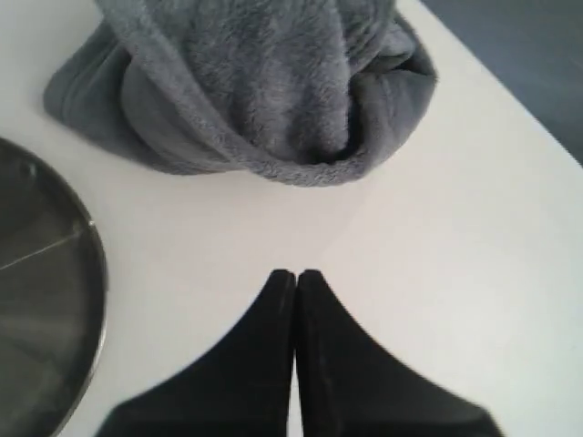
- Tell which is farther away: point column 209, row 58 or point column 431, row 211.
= point column 431, row 211
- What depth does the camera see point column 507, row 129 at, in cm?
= 37.1
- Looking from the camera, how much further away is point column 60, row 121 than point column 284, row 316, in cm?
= 22.9
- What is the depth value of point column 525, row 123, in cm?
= 37.4
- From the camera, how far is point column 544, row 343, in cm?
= 34.0
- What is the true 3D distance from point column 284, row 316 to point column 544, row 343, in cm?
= 32.6
